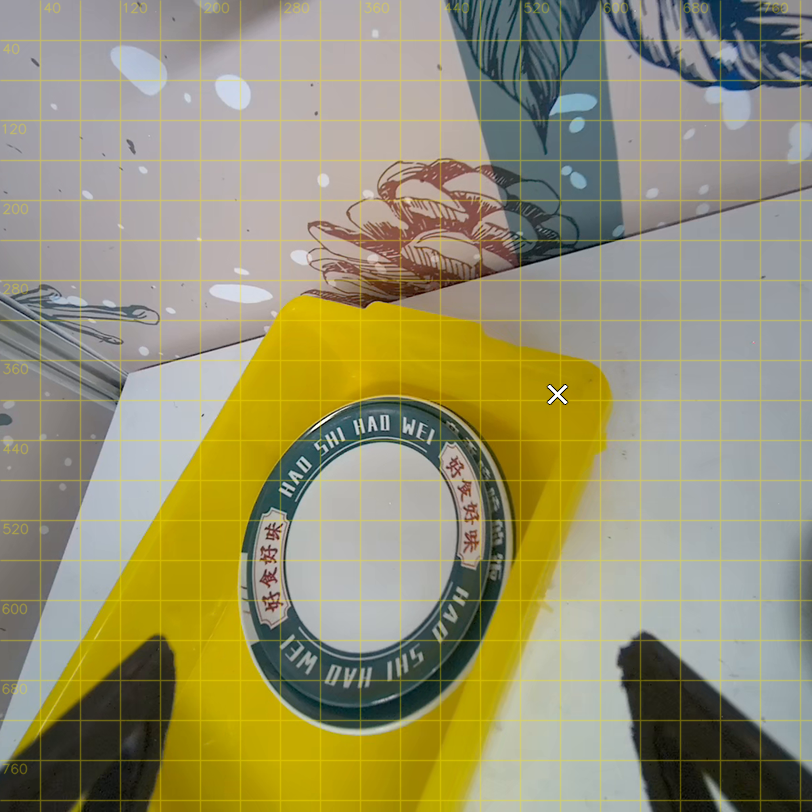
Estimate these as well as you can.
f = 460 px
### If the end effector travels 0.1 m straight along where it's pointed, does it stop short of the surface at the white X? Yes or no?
yes

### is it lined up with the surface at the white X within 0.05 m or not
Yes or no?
no

